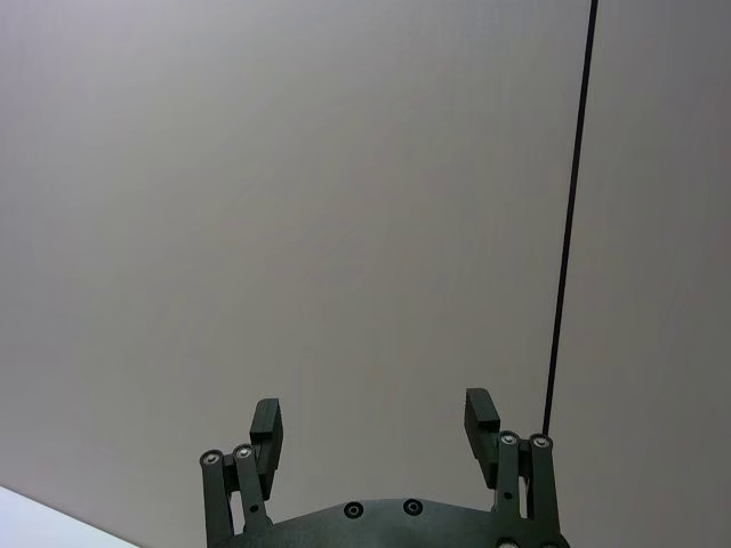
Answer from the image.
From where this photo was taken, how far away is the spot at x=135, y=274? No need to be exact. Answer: 47 cm
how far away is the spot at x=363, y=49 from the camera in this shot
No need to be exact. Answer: 37 cm
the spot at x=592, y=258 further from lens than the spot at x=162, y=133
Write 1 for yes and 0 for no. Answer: 0
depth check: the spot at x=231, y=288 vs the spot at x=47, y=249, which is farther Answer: The spot at x=47, y=249
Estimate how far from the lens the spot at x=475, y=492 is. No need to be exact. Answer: 35 cm
